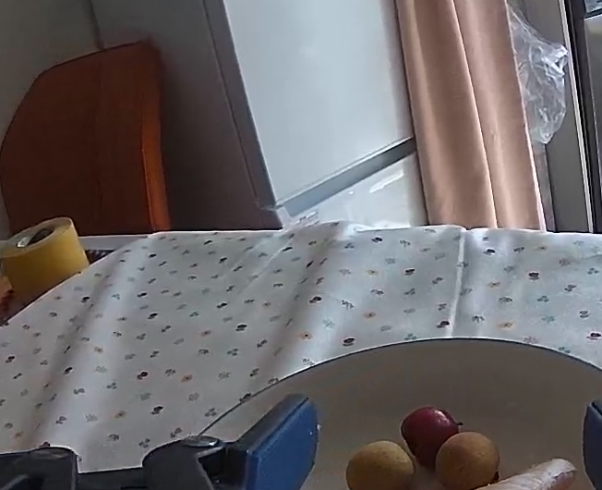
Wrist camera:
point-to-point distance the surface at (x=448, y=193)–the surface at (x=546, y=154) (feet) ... 1.4
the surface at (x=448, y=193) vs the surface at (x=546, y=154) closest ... surface at (x=448, y=193)
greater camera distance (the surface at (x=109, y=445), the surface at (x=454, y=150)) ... surface at (x=454, y=150)
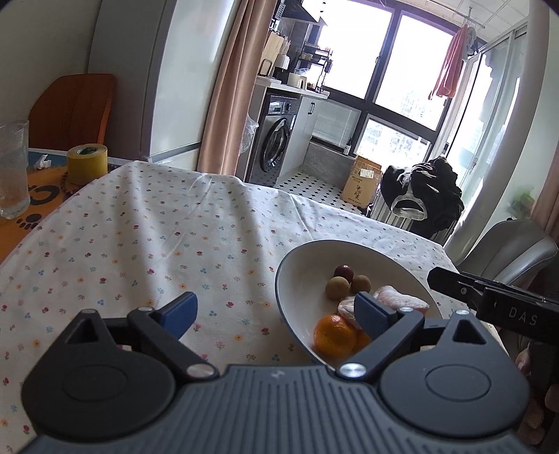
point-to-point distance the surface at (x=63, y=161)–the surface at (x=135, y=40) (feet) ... 2.0
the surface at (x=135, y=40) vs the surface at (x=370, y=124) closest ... surface at (x=135, y=40)
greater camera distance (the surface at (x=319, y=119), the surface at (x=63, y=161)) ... surface at (x=319, y=119)
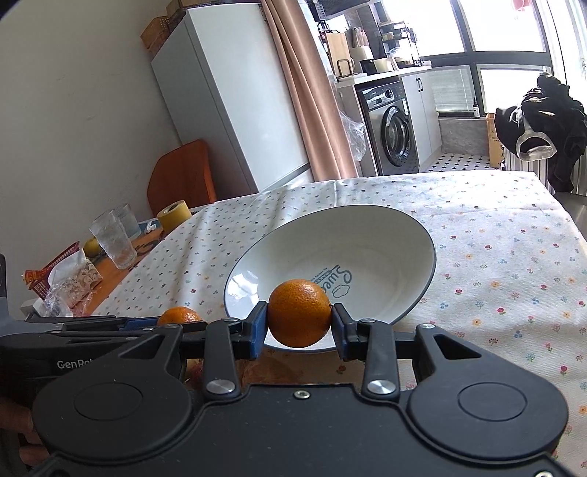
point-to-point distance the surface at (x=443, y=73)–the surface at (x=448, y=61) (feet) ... 0.5
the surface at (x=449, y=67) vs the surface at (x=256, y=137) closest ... surface at (x=256, y=137)
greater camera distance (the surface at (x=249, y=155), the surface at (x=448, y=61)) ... surface at (x=448, y=61)
